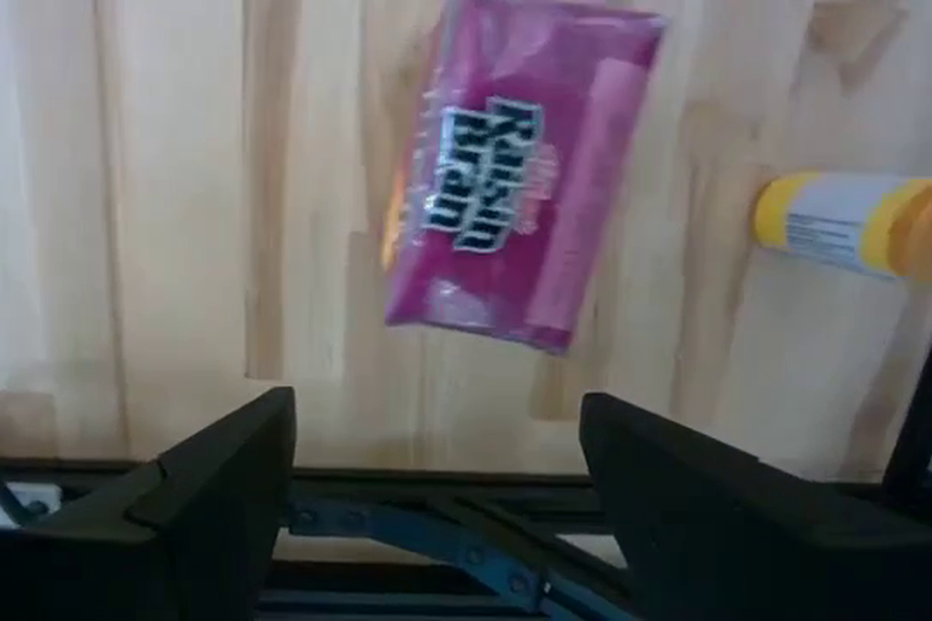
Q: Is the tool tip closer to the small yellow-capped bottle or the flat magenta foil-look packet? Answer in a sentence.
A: Pretty sure it's the flat magenta foil-look packet.
